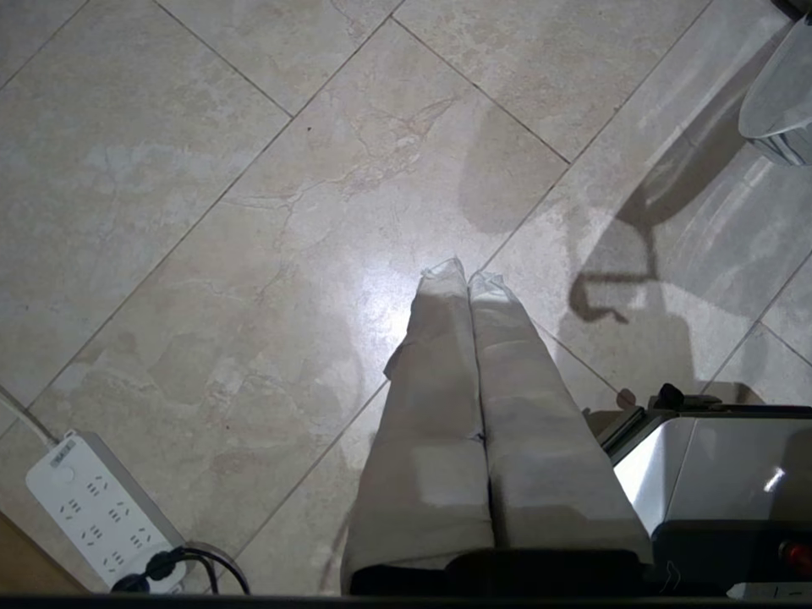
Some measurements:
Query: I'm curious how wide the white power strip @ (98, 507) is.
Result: Around 10.6 centimeters
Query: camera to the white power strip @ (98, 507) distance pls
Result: Around 69.9 centimeters
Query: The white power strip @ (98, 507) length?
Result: Around 19.0 centimeters
